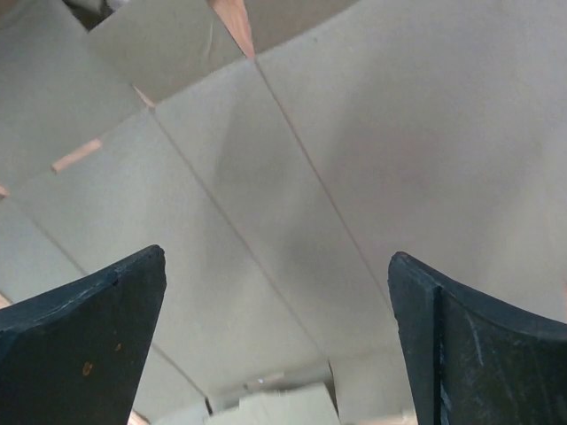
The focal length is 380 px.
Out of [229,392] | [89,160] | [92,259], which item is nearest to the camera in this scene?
[89,160]

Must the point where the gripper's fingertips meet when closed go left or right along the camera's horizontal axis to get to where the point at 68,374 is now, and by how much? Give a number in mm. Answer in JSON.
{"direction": "left", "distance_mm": 45}

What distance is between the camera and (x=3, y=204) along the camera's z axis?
20.5 cm

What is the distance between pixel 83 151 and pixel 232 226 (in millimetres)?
83

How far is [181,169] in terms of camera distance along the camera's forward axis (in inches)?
7.60

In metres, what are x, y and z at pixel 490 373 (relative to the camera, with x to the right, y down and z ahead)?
(0.040, 0.031, 0.071)

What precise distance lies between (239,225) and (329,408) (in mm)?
126

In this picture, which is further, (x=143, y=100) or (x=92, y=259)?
(x=92, y=259)

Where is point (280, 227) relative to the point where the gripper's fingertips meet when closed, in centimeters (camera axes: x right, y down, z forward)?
(0.1, -0.9, 6.0)

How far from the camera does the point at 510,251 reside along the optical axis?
203 millimetres

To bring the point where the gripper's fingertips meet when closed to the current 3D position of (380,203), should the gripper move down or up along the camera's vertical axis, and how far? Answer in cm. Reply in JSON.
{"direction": "up", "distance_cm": 2.2}

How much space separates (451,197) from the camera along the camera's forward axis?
0.642ft

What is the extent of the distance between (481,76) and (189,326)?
0.210 m

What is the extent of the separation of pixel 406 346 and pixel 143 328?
0.286ft

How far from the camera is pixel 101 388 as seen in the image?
0.099 metres

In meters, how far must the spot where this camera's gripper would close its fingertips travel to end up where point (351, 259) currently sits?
0.078

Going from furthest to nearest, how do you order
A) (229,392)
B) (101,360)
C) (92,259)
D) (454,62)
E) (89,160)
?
1. (229,392)
2. (92,259)
3. (89,160)
4. (454,62)
5. (101,360)

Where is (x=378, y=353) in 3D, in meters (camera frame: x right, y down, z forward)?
(0.058, 0.086, 0.229)

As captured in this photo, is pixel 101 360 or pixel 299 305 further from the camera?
pixel 299 305

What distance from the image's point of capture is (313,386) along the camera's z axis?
0.775 ft

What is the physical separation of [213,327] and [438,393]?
0.165 m

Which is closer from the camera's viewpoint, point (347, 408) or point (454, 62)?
point (454, 62)

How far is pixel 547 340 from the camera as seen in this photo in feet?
0.188

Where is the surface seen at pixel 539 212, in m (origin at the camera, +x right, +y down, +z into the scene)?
(0.135, 0.000, 0.196)

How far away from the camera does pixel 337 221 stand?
207 millimetres

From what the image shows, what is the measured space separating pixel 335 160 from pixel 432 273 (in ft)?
0.307

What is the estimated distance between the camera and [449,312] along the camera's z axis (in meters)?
0.090
